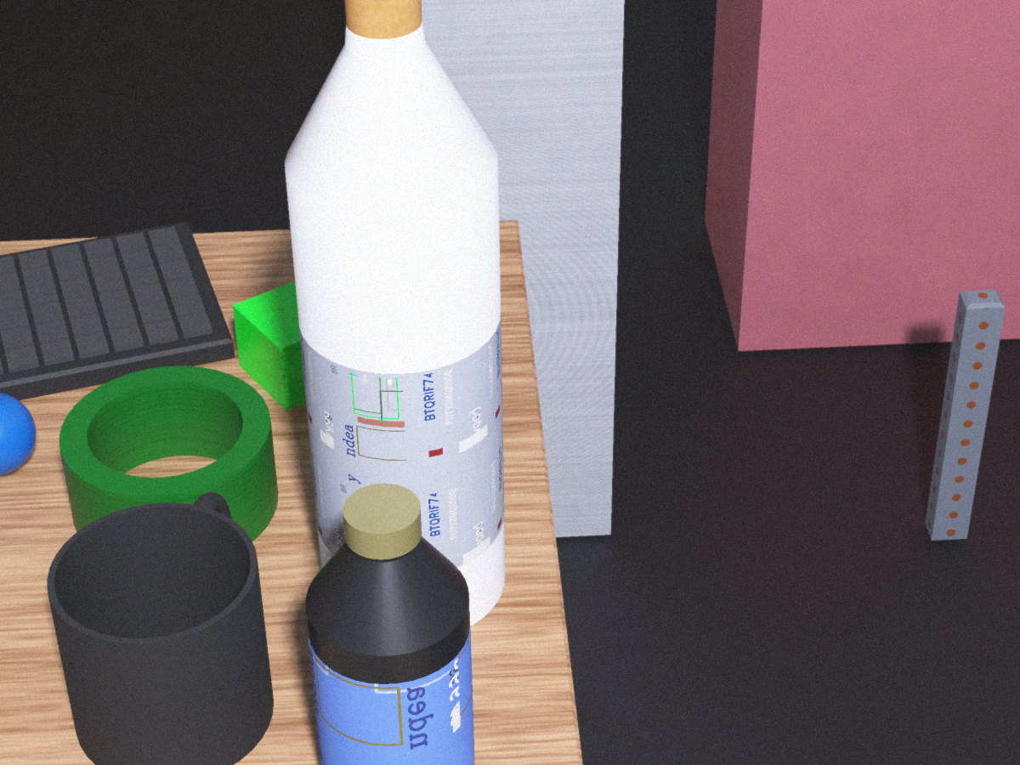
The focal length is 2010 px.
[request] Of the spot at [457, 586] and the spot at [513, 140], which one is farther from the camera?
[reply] the spot at [513, 140]
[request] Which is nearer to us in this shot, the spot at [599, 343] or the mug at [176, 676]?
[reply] the mug at [176, 676]
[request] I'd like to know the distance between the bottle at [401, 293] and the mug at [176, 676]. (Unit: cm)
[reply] 18.3 cm
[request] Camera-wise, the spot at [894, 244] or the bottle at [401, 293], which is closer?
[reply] the bottle at [401, 293]
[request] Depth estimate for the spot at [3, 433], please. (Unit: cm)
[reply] 101.0 cm
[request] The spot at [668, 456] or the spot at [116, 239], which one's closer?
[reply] the spot at [116, 239]
